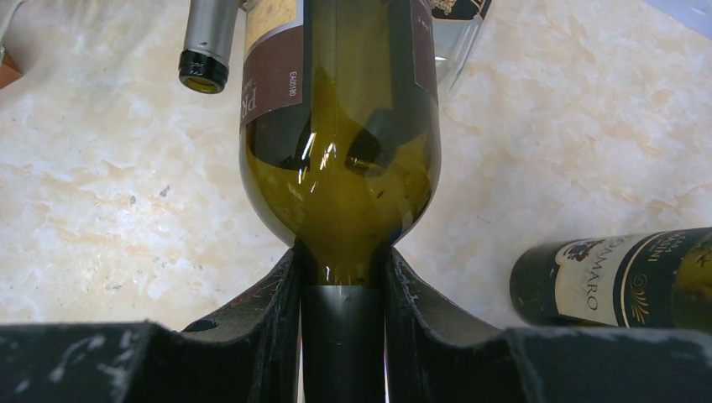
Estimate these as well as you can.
**Is the spot at (418,170) in excess of 50 mm from the lens?**
yep

**Is the spot at (152,316) in excess of 600 mm from the lens?**
nope

**Is the spot at (505,142) in excess of 200 mm from the lens?**
yep

